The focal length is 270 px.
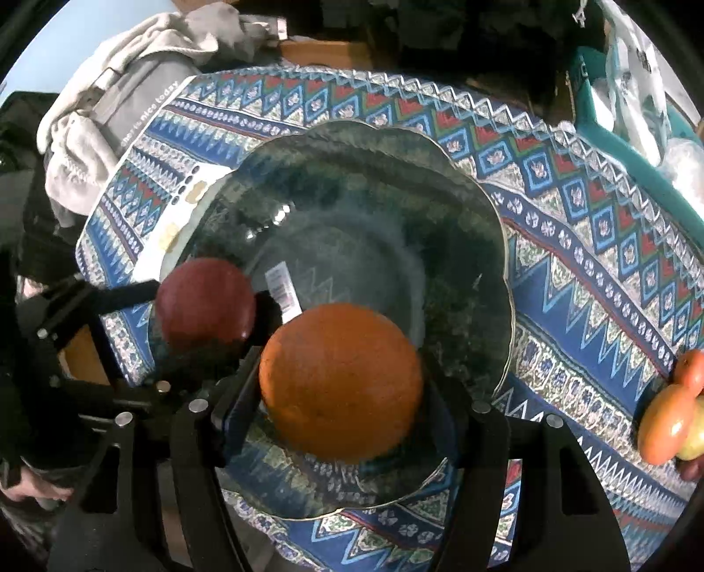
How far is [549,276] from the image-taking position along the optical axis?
0.130 metres

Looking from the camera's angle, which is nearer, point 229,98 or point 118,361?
point 118,361

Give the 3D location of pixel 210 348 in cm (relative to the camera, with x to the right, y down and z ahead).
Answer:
(-7.3, 3.6, 13.8)

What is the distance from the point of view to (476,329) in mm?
137

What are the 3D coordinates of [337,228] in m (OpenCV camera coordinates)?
(-0.002, -0.041, 0.196)

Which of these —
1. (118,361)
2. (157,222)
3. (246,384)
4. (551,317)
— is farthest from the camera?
(157,222)

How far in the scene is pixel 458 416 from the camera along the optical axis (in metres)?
0.068

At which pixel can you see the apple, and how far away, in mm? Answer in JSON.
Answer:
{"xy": [205, 304], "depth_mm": 154}

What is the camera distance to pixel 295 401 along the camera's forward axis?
0.250 ft

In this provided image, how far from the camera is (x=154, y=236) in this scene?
25.9 cm

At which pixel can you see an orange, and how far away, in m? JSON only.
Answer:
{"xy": [341, 381], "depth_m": 0.075}

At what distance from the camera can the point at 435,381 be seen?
8.6 centimetres

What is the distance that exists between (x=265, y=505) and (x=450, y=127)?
1.079ft

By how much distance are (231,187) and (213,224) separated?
0.136ft

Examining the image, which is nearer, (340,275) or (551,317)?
(551,317)

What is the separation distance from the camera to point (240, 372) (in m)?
0.091

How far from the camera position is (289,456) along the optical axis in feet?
0.520

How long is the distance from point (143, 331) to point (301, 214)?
0.654 feet

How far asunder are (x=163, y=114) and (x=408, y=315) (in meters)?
0.485
